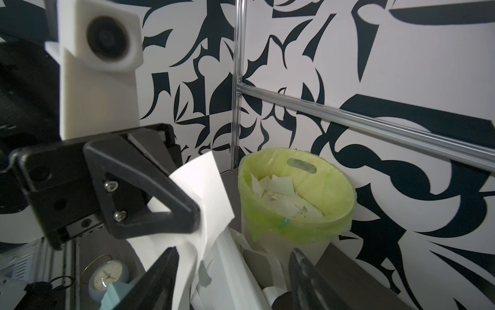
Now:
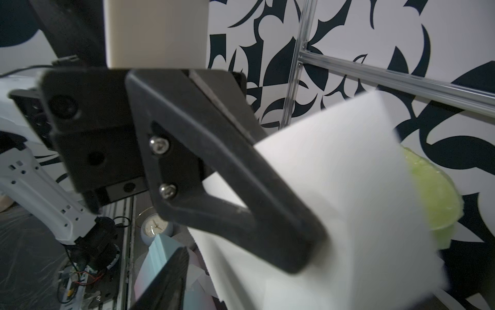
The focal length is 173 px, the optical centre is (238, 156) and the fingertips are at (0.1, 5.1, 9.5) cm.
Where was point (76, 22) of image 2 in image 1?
[17, 100]
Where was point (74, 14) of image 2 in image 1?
[15, 94]
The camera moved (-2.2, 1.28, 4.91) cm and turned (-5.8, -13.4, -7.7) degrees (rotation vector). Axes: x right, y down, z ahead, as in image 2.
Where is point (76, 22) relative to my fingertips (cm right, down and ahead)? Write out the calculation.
In image 1: (17, 100)
Lens distortion: small, but non-square pixels can throw off triangulation
Depth by eye ≈ 10.9 cm
Right of the camera ≈ -10.2 cm
Down from the camera ≈ -7.9 cm
From the fingertips = (right, down, depth) - fingertips = (-10.2, -7.9, 10.9) - (0.1, 5.1, 9.5) = (-10.3, -13.0, 1.4) cm
Between the fingers? no
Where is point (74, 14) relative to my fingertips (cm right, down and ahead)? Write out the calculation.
In image 1: (15, 94)
Lens distortion: small, but non-square pixels can throw off triangulation
Depth by eye ≈ 10.7 cm
Right of the camera ≈ -10.1 cm
Down from the camera ≈ -8.2 cm
From the fingertips = (right, down, depth) - fingertips = (-10.1, -8.2, 10.7) - (0.1, 5.1, 9.5) = (-10.2, -13.3, 1.2) cm
Between the fingers? no
